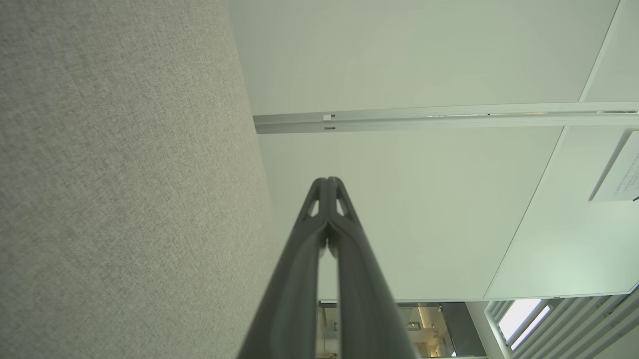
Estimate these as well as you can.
the point at column 429, row 261 z-depth (metres):
1.047
more distant of the point at column 322, row 156 / the point at column 302, row 23:
point at column 322, row 156
the point at column 215, row 247 depth (from camera) (metres):
0.269
the point at column 448, row 219 depth from viewpoint (metres):
0.922
